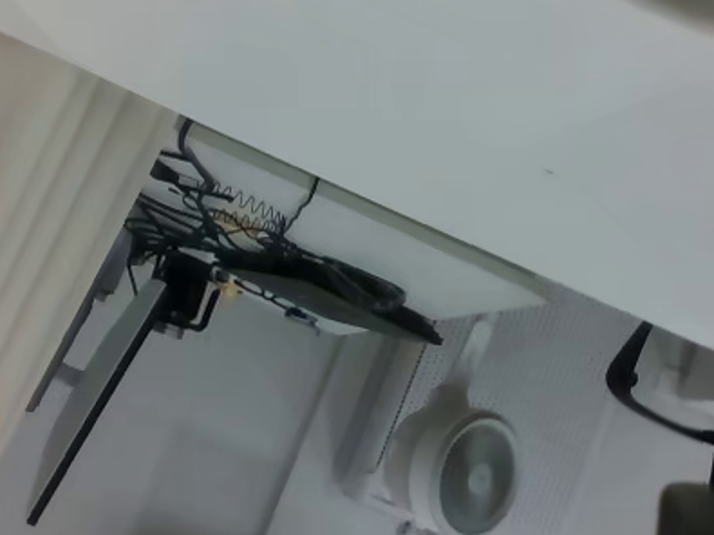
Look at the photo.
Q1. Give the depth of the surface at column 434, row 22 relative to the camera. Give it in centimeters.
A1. approx. 39.5 centimeters

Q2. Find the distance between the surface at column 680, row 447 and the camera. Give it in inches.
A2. approx. 110.2 inches

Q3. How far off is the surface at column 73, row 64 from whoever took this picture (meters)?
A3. approx. 0.688 meters

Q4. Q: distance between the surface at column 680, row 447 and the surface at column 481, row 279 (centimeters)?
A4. approx. 181.2 centimeters

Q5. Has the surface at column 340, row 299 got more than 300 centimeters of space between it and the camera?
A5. no

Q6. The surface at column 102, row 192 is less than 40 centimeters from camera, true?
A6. no

